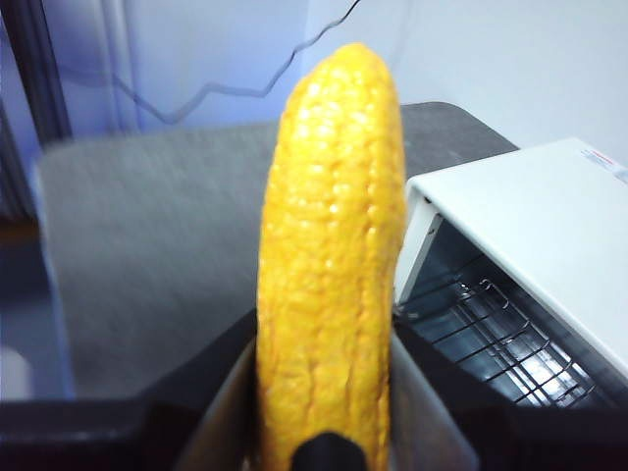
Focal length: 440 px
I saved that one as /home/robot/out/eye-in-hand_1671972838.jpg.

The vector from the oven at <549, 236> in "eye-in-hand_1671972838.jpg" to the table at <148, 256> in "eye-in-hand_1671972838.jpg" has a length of 39.7 cm.
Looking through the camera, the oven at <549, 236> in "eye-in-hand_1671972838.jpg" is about 29.5 cm away.
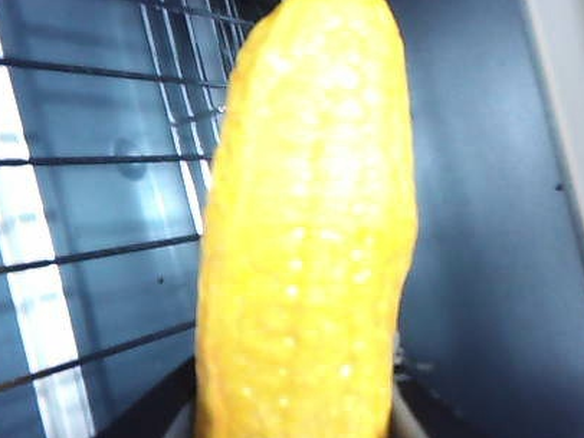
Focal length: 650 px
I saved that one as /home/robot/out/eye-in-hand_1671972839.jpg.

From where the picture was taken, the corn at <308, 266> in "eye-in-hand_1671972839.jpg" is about 9.5 cm away.
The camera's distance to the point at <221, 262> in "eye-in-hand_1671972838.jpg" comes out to 50.5 cm.
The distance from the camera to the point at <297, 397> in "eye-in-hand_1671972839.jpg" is 9.4 cm.
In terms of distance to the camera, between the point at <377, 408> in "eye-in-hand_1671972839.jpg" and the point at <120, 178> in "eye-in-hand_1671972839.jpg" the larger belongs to the point at <120, 178> in "eye-in-hand_1671972839.jpg".
